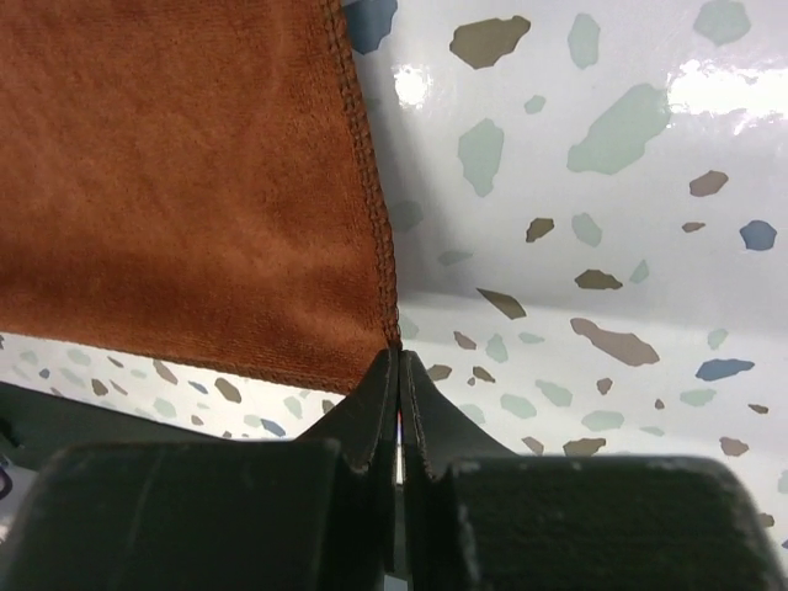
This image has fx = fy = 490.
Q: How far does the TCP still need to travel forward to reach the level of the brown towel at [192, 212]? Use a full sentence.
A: Looking down the gripper's axis, the fingertips are behind the brown towel at [192, 212] by 2.3 inches.
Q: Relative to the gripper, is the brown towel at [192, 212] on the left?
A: yes
